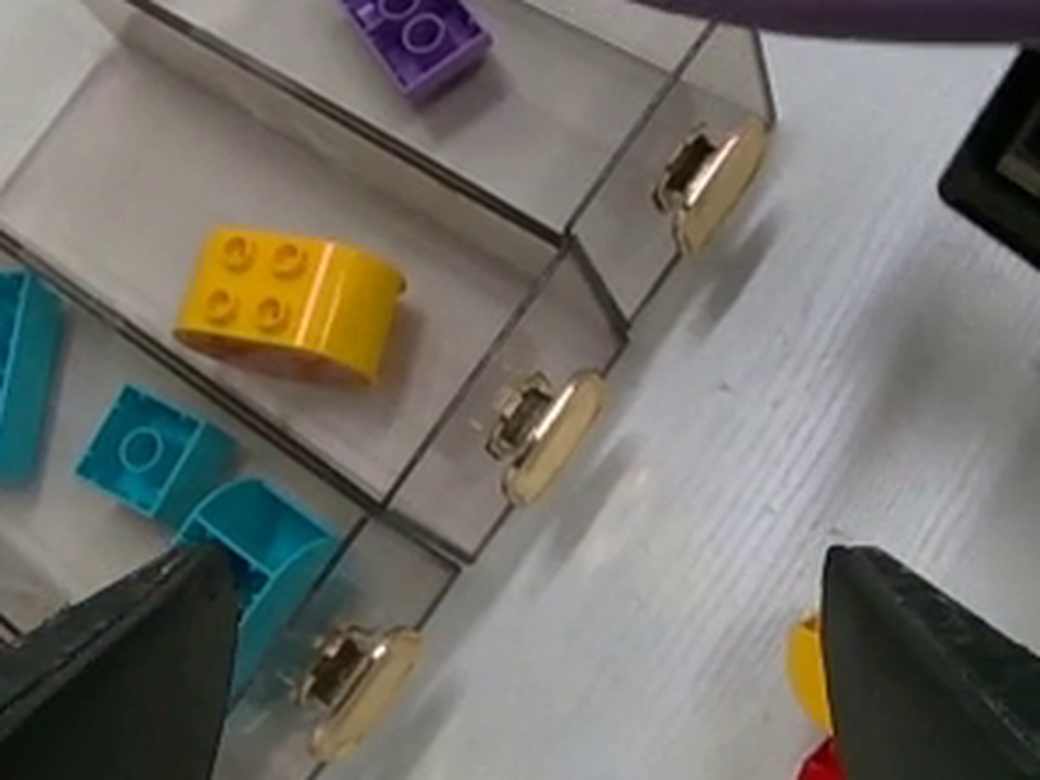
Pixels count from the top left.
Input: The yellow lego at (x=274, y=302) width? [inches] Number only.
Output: 1.5
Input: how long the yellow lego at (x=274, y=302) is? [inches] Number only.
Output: 2.3
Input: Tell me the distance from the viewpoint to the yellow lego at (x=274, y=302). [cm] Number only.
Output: 37.1
